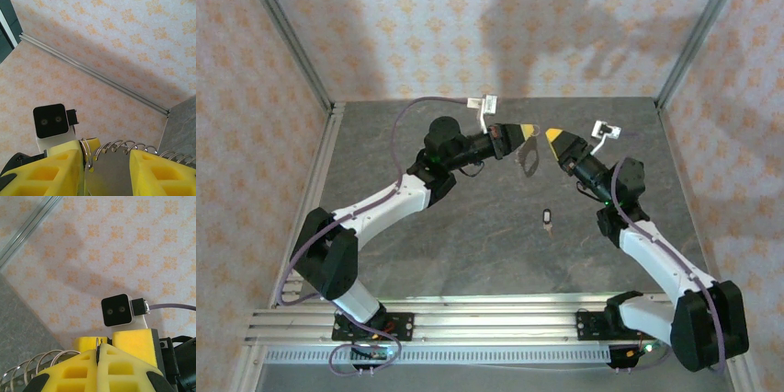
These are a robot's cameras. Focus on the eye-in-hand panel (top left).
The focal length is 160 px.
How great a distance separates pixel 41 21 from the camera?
2.526ft

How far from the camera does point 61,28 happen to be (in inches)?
29.38

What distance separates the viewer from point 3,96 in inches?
32.53

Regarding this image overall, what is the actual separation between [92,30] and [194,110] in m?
0.535

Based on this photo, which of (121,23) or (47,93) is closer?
(121,23)

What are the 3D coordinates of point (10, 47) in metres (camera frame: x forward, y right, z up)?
(3.060, -1.654, 0.954)

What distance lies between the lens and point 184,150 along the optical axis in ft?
1.866

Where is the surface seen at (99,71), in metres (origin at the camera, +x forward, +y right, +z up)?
(0.917, 0.007, 0.149)

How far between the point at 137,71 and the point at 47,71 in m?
0.494

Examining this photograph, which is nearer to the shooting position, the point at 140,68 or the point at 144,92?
the point at 140,68

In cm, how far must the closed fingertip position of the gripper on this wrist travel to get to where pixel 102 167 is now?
2.8

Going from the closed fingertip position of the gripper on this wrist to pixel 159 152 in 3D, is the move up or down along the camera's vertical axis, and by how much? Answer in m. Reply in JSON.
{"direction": "down", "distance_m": 0.221}

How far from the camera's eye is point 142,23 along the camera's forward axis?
0.525m

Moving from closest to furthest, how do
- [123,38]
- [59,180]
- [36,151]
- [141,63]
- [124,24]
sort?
[59,180] → [124,24] → [123,38] → [141,63] → [36,151]

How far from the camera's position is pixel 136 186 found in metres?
0.077

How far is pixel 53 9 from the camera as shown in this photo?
2.175 ft

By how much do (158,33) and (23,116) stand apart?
0.709m

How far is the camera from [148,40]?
571 millimetres

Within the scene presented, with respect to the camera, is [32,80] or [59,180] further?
[32,80]

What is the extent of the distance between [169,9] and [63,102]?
63.3 cm

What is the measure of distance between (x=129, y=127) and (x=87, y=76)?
14.74 inches

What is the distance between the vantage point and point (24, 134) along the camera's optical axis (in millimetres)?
780

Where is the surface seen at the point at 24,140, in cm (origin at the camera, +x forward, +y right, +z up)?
(77.0, -34.9, -20.2)

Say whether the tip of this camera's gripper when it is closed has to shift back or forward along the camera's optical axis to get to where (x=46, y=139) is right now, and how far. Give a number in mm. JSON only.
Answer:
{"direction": "forward", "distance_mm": 111}

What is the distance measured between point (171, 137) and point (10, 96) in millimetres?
806

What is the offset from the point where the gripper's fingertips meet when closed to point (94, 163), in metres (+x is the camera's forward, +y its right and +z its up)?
(0.025, -0.007, -0.014)

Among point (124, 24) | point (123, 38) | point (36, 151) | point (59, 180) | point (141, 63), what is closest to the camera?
point (59, 180)
